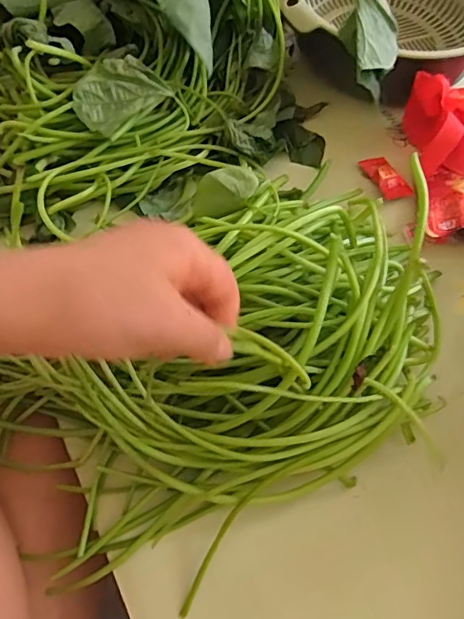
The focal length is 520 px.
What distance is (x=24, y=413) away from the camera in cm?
36.2

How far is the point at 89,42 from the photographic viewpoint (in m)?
0.46

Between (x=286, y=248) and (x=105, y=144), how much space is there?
0.612 feet

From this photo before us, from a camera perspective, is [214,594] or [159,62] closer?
[214,594]

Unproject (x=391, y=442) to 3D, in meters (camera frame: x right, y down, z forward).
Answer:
(0.113, 0.094, 0.368)

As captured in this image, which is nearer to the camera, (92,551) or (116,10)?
(92,551)

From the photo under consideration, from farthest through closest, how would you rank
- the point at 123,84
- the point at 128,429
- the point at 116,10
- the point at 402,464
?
the point at 116,10 → the point at 123,84 → the point at 402,464 → the point at 128,429

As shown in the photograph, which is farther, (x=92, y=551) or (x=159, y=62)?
(x=159, y=62)

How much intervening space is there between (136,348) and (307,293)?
17.1 centimetres

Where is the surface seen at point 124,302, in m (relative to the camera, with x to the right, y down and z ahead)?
(-0.044, -0.003, 0.213)

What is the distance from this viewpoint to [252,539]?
34.2 centimetres

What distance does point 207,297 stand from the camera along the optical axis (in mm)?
271

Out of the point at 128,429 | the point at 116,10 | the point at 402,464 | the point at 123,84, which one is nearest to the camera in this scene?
the point at 128,429

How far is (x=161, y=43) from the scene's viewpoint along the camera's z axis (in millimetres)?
471

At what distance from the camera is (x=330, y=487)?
0.36m

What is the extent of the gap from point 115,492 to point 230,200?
216 millimetres

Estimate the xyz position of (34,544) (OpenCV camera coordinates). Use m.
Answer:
(-0.131, 0.155, 0.349)

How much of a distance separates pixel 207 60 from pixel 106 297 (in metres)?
0.32

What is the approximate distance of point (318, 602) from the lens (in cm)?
32.8

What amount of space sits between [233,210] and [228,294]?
124 millimetres

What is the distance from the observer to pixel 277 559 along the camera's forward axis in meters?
0.34

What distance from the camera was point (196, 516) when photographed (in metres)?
0.34

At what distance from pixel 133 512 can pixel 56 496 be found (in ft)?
0.20
